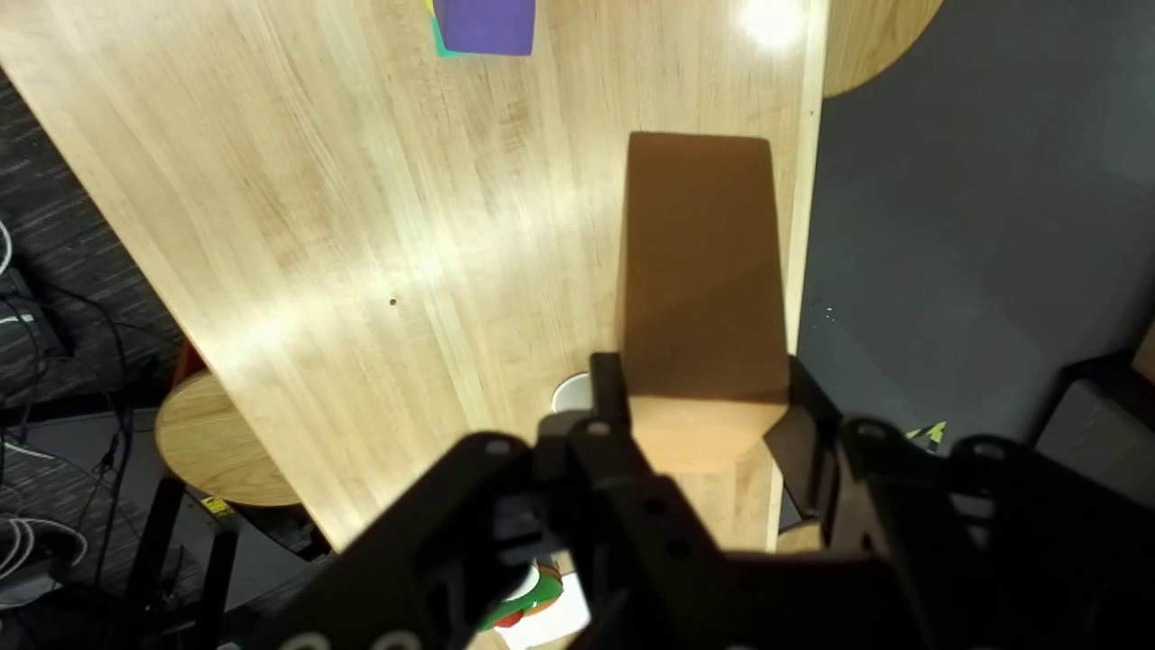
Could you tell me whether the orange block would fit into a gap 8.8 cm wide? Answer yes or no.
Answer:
yes
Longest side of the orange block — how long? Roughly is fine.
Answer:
about 9 cm
